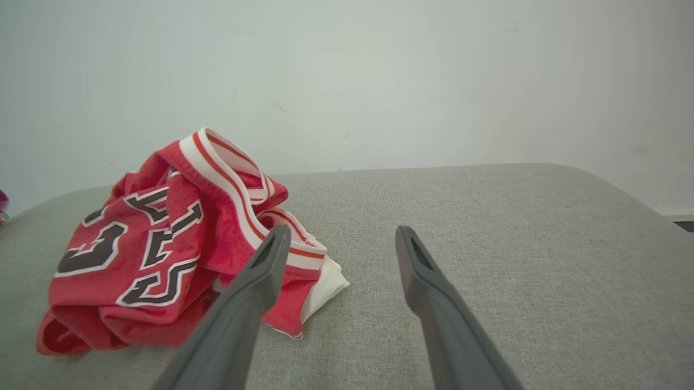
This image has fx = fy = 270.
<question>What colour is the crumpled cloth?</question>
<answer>It's mainly red, with white and black details.</answer>
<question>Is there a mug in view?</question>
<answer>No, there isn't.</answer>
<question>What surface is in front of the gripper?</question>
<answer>It's a flat grey surface that looks like fabric.</answer>
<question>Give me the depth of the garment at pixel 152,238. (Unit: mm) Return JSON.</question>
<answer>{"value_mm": 174}</answer>
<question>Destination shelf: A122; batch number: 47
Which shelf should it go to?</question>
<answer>Shelf A122</answer>
